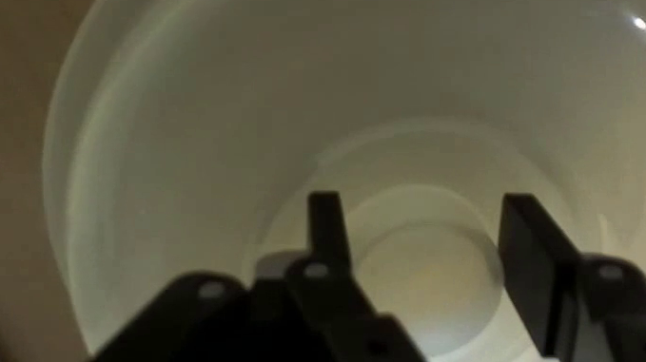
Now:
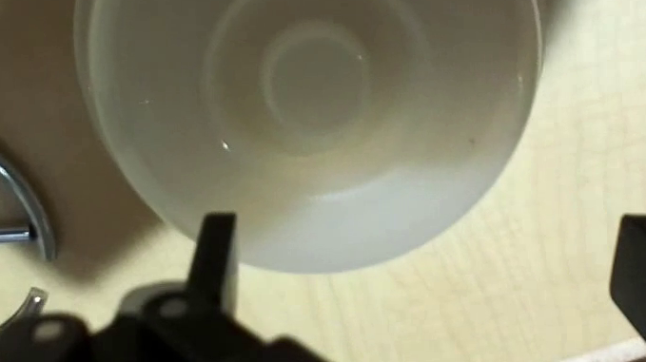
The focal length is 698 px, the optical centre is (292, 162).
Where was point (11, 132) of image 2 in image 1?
out of view
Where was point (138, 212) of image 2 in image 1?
out of view
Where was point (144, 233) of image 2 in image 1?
out of view
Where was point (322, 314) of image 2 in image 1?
out of view
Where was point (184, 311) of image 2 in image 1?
on the gripper
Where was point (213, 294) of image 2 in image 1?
on the gripper
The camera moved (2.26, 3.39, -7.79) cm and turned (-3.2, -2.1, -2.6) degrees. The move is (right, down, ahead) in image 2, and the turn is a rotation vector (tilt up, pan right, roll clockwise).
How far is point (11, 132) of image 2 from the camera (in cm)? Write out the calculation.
Same point in image 1: out of view, so can't triangulate
Depth by eye ≈ 32.1 cm
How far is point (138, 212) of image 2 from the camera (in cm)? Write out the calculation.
Same point in image 1: out of view, so can't triangulate
Depth by eye ≈ 33.7 cm
